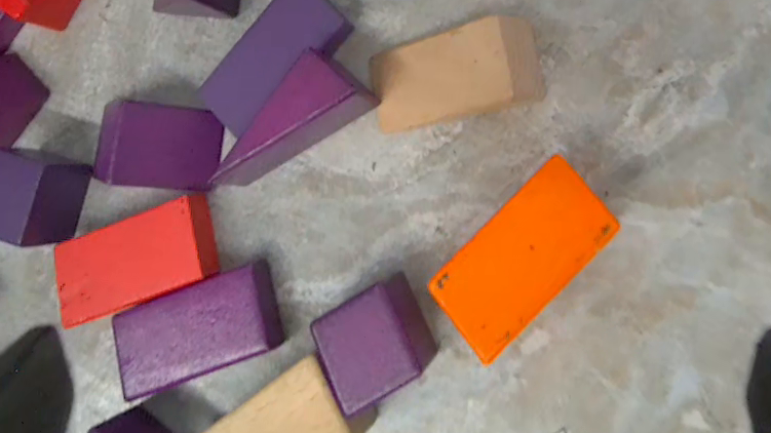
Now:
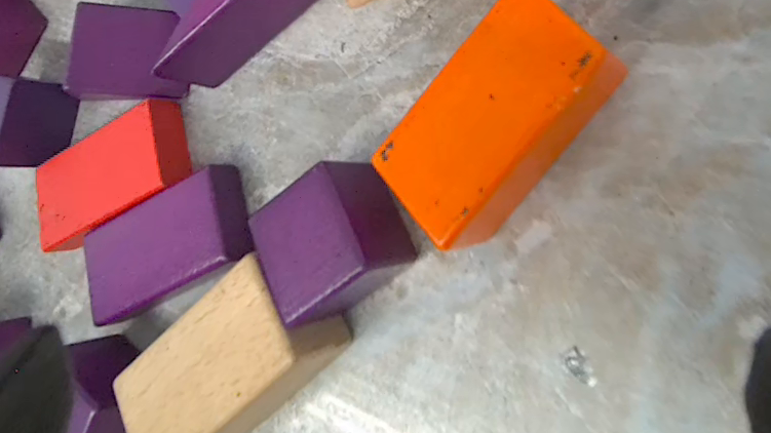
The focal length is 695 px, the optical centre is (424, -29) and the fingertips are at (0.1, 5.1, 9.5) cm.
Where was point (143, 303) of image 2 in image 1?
[174, 382]
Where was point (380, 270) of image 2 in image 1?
[422, 370]
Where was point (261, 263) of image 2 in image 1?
[322, 362]
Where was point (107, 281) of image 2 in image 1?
[139, 362]
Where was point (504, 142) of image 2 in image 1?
[541, 284]
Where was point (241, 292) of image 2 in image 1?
[304, 387]
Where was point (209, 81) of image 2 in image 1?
[243, 181]
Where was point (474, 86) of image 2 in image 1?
[518, 237]
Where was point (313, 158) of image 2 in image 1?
[346, 262]
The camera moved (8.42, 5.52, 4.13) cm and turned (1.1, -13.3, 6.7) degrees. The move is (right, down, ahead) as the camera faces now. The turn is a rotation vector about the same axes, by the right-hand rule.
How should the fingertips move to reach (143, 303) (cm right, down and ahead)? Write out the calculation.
Same point in image 1: (174, 382)
Lens distortion: small
Without the rotation = (174, 382) rotated by (-1.1, 13.3, -6.7) degrees = (390, 397)
Parallax in x = 390 - 143 = 247 px
Pixels from centre = 390 - 424 = -34 px
Depth = (focal length * move right - pixels from centre * move ahead) / parallax = (695 * 8.42 - (-34) * 4.13) / 247 = (5851.9 - (-140.42)) / 247 = 5992.32 / 247 = 24.3 cm
Right of the camera ~ -9.8 cm
Down from the camera ~ 10.8 cm
Offset = (right, down, depth) - fingertips = (-9.8, 10.8, 24.3) - (0.1, 5.1, 9.5) = (-9.9, 5.7, 14.8) cm
Between the fingers? no
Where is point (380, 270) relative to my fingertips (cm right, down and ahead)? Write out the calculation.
Same point in image 1: (422, 370)
Lens distortion: small
Without the rotation = (422, 370) rotated by (-1.1, 13.3, -6.7) degrees = (637, 390)
Parallax in x = 637 - 380 = 257 px
Pixels from centre = 637 - 424 = 213 px
Depth = (focal length * move right - pixels from centre * move ahead) / parallax = (695 * 8.42 - 213 * 4.13) / 257 = (5851.9 - 879.69) / 257 = 4972.21 / 257 = 19.3 cm
Right of the camera ~ -1.2 cm
Down from the camera ~ 7.8 cm
Offset = (right, down, depth) - fingertips = (-1.2, 7.8, 19.3) - (0.1, 5.1, 9.5) = (-1.3, 2.7, 9.8) cm
Between the fingers? no
